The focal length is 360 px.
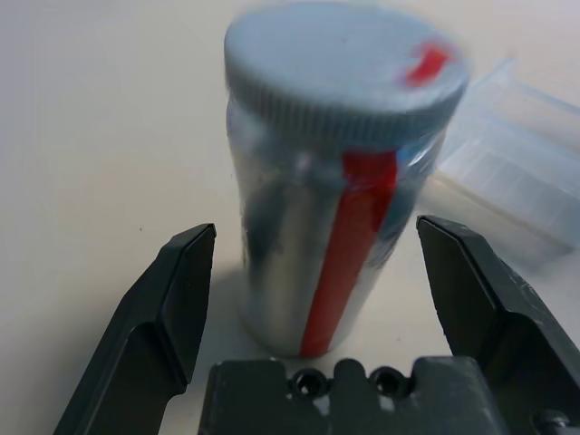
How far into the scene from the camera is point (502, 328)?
77 millimetres

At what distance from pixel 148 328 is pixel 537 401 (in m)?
0.08

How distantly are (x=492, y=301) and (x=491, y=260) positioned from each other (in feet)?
0.04

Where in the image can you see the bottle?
(336, 198)

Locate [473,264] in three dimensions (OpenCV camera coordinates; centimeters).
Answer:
(4.5, 1.1, 8.8)

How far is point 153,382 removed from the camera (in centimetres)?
8.0

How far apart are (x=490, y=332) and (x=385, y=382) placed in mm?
31

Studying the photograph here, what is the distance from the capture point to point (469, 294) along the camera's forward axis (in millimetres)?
88

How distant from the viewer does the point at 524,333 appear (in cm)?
7.4

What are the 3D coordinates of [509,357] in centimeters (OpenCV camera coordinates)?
(4.7, 3.0, 7.7)

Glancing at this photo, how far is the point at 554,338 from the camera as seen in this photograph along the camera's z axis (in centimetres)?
6.8

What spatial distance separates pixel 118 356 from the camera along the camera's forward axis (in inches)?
2.73

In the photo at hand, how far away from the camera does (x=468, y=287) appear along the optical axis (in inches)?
3.51

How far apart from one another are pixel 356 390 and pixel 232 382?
0.02 m

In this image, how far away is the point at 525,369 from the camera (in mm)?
73
